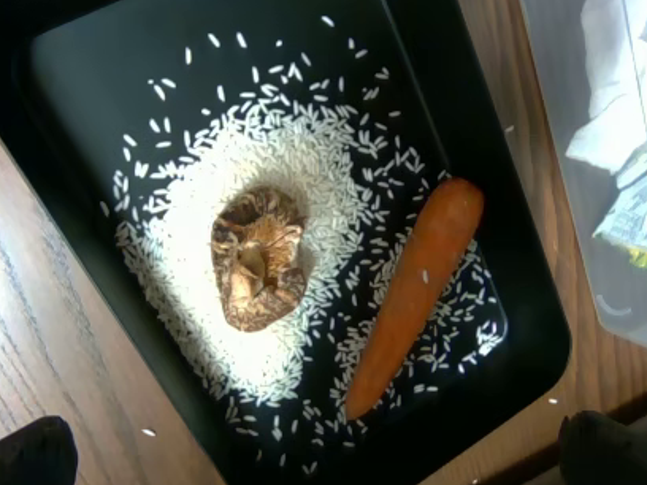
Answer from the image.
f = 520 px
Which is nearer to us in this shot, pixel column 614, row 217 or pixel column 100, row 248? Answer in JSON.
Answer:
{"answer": "pixel column 100, row 248"}
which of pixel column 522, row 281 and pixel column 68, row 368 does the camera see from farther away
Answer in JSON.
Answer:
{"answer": "pixel column 522, row 281"}
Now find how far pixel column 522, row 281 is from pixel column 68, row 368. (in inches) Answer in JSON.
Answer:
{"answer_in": 9.2}
